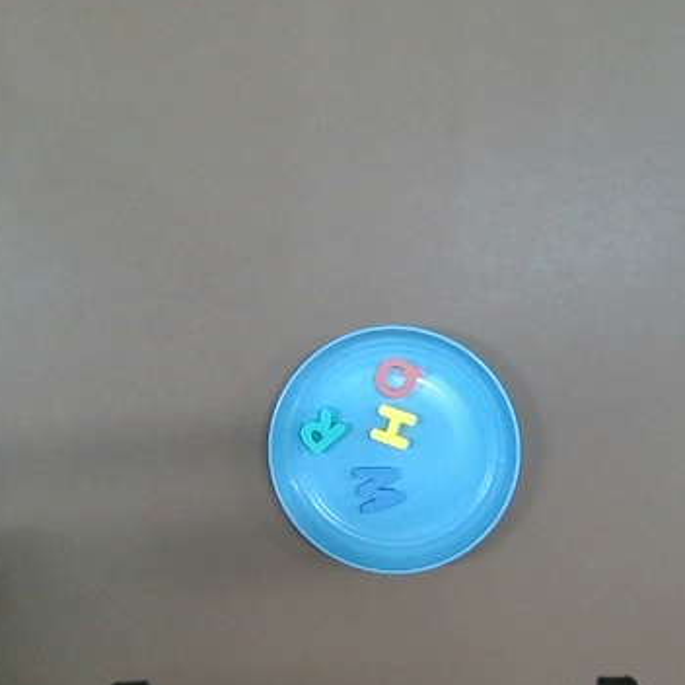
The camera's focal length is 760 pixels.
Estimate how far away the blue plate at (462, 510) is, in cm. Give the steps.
Real size ~ 19.9 cm
Opposite edges: (267, 449), (520, 449)
Size in the image = 520 - 267 = 253 px
Depth = focal length * real size / size in the image = 760 * 19.9 / 253 = 59.8 cm
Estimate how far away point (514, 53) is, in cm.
57.0
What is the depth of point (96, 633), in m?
0.642
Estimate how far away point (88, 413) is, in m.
0.617
